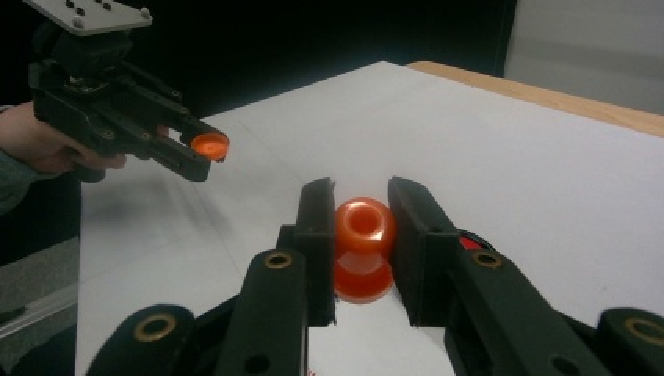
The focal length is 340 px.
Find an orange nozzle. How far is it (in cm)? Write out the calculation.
Pixel: (210, 143)
Edge pixels: (191, 146), (227, 146)
Apparent span = 227 - 191 = 36 px
Physical span ≈ 2.6 cm
Depth = focal length · physical span / apparent span = 340 · 2.6 / 36 = 24.6 cm
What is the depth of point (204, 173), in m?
0.25
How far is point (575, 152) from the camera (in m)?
0.32
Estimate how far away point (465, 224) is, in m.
0.26
